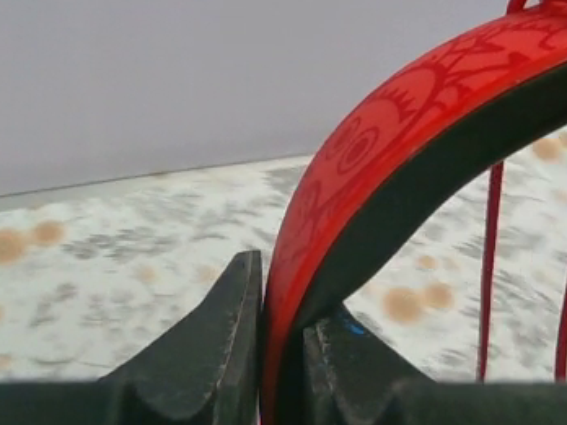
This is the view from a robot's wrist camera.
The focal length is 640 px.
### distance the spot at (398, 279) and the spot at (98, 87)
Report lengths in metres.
0.342 metres.

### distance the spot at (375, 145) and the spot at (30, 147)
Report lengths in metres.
0.567 metres.

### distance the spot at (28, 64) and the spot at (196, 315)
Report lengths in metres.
0.478 metres.

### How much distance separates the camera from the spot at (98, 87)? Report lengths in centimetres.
56.3 centimetres.

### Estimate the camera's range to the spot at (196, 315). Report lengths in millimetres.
107 millimetres.

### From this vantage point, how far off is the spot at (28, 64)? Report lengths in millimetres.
520 millimetres.

